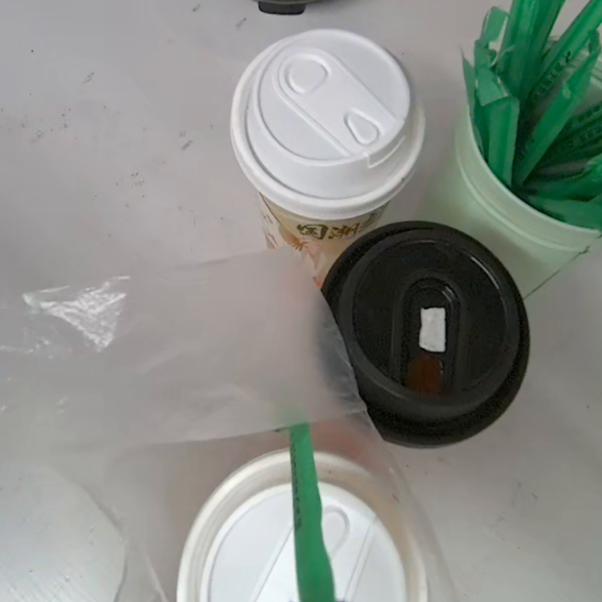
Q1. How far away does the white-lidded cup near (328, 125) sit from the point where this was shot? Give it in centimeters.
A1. 24.6 centimeters

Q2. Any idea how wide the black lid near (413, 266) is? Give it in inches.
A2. 2.9 inches

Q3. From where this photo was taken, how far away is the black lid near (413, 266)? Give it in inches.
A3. 9.1 inches

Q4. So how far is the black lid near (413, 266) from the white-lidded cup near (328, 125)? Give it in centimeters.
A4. 6.8 centimeters

